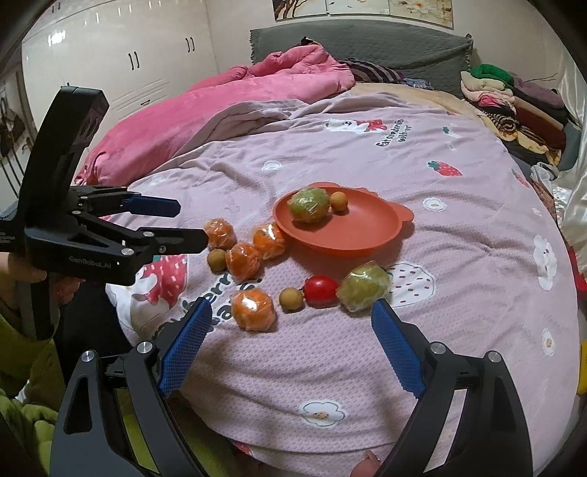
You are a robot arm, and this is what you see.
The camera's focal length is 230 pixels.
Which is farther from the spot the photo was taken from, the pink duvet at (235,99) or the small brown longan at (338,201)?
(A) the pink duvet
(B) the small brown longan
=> A
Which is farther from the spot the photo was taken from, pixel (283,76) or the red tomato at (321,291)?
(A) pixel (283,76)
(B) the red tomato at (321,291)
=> A
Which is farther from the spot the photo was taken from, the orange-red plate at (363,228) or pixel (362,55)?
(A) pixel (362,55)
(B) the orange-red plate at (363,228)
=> A
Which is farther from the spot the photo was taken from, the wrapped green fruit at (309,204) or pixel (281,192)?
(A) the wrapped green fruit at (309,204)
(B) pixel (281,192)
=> B
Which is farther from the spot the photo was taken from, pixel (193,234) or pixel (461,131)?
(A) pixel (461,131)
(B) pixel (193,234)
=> A
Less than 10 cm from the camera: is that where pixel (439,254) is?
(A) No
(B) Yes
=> A
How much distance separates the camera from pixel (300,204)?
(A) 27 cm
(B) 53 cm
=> A
